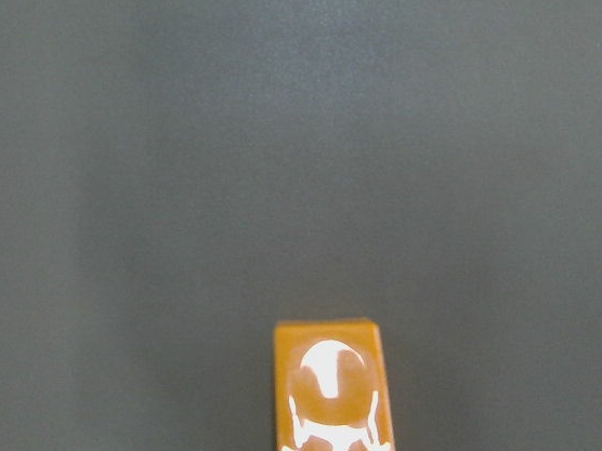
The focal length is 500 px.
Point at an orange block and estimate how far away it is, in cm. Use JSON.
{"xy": [336, 441], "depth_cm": 12.9}
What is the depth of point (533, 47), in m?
0.178
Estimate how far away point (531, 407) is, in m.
0.168
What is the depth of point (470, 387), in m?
0.168
